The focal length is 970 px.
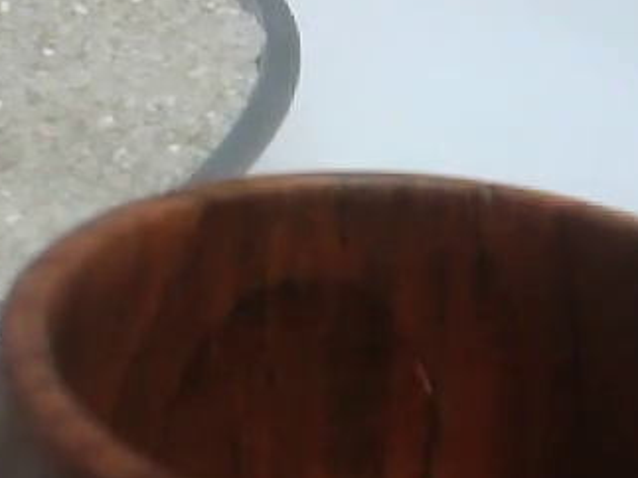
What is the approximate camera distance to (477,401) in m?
0.117

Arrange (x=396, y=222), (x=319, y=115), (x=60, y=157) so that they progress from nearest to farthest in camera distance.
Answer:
1. (x=396, y=222)
2. (x=60, y=157)
3. (x=319, y=115)

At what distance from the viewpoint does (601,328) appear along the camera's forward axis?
0.108m

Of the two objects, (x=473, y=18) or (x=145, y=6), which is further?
(x=473, y=18)

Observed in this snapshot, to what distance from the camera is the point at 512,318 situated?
114 millimetres

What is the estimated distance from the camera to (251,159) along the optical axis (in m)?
0.189

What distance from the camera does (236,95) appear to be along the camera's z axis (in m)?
0.210

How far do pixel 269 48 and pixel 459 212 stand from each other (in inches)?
4.71

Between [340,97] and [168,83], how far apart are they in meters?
0.071

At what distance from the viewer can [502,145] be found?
0.258 metres

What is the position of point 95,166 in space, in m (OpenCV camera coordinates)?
(-0.046, -0.015, 0.207)

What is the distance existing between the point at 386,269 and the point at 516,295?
16 mm

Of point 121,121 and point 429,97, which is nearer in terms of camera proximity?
point 121,121

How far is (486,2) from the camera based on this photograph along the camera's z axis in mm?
336

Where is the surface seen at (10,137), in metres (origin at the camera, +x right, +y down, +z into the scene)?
(-0.070, -0.023, 0.228)

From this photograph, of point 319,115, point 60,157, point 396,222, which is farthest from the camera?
point 319,115

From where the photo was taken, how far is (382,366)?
117mm

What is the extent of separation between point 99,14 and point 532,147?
116mm

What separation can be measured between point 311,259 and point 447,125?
16.3cm

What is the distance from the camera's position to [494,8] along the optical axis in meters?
0.331

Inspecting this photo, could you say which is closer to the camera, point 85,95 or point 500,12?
point 85,95

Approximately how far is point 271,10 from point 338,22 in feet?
0.290

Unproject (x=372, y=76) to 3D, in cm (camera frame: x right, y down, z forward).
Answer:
(1.6, -4.9, 29.1)
